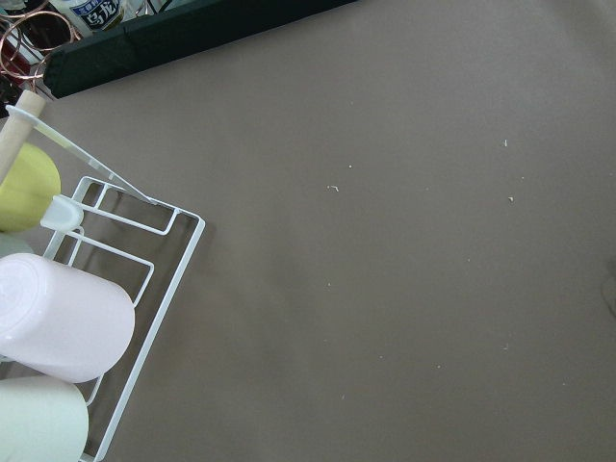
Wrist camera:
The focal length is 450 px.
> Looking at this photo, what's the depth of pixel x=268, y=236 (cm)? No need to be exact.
About 42 centimeters.
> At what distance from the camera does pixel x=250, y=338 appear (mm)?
Roughly 397 millimeters.
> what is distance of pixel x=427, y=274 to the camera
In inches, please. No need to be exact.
Estimated at 16 inches.
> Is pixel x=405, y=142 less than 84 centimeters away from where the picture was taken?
Yes.
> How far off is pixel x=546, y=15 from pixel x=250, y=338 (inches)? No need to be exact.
Approximately 17 inches.
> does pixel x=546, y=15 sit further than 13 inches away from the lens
Yes.
